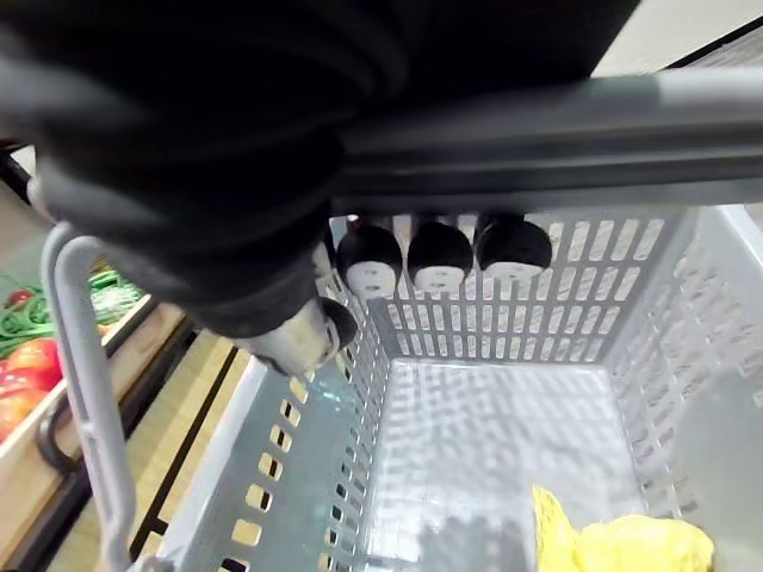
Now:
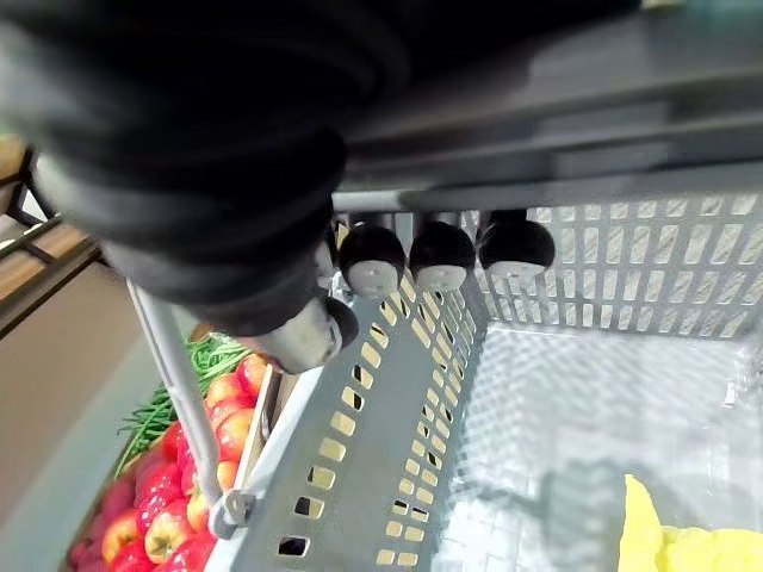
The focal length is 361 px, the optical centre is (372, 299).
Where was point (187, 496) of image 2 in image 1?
out of view
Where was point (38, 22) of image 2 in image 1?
on the gripper
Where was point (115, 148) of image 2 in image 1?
on the gripper
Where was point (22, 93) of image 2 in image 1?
on the gripper
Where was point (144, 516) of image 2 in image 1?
out of view
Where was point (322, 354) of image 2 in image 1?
on the gripper
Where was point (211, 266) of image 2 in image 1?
on the gripper
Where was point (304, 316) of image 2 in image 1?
on the gripper
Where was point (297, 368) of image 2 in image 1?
on the gripper
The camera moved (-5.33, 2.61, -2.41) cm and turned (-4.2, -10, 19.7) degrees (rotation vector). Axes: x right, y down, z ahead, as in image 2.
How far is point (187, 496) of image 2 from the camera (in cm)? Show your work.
Same point in image 1: out of view, so can't triangulate
Estimated depth ≈ 55.6 cm
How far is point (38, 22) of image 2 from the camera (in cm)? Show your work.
Same point in image 1: it moves with the camera, so can't triangulate
Estimated depth ≈ 3.6 cm
